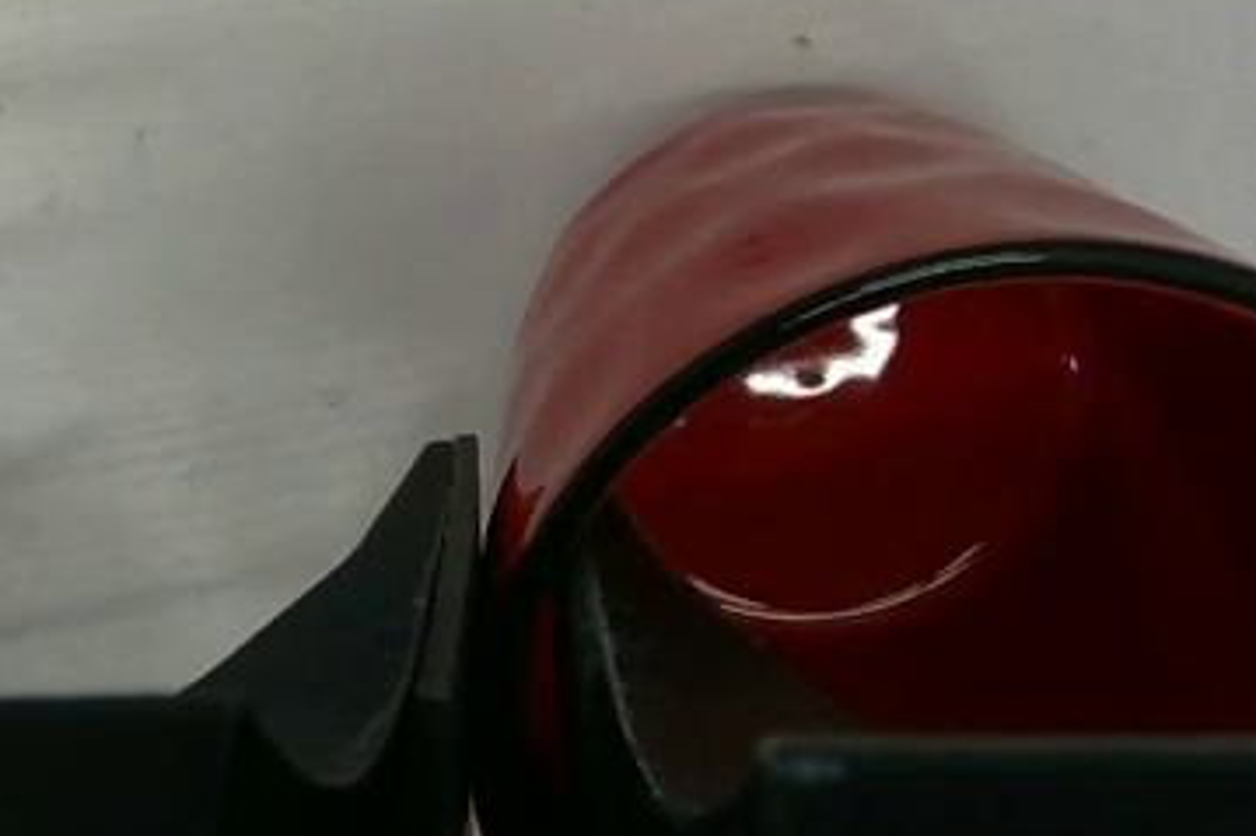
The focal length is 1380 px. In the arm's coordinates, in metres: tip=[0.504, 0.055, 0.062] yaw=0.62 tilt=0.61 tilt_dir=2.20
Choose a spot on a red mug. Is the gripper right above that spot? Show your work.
Red mug: at (1058, 484)
Going straight down, the gripper lands at: (512, 421)
Gap right in the picture ≈ 0.072 m
Gap up in the picture ≈ -0.020 m
Picture right, in the arm's axes = (cos(yaw), sin(yaw)) = (cos(0.62), sin(0.62)) = (0.814, 0.581)
Picture up, in the arm's axes = (-sin(yaw), cos(yaw)) = (-0.581, 0.814)
Move = gap right × picture right + gap up × picture up = 0.072 × (0.814, 0.581) + (-0.020) × (-0.581, 0.814) = (0.070, 0.026) m
Goal = tip + move = (0.504, 0.055) + (0.070, 0.026) = (0.574, 0.081) m
Distance to move = √(0.070² + 0.026²) = 0.075 m
Lined up (within 0.02 m)? 0.075 ≥ 0.02, so no
